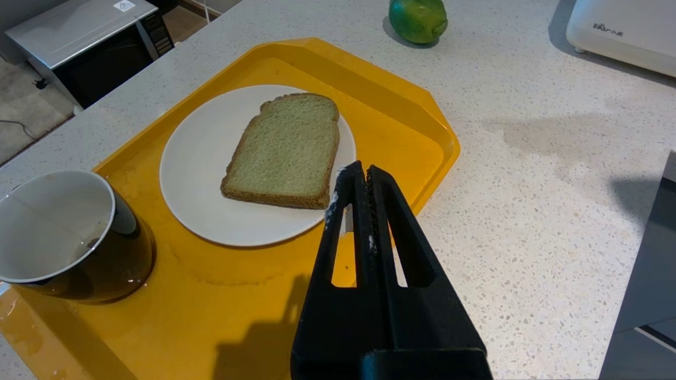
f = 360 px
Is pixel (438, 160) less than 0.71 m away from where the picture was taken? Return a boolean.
True
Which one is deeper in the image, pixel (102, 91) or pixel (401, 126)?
Pixel (102, 91).
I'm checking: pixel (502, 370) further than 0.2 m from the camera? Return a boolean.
True
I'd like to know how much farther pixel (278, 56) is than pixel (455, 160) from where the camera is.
0.097 m.
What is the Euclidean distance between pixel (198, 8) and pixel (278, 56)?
1.733 m.
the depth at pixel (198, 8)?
1.885 m.
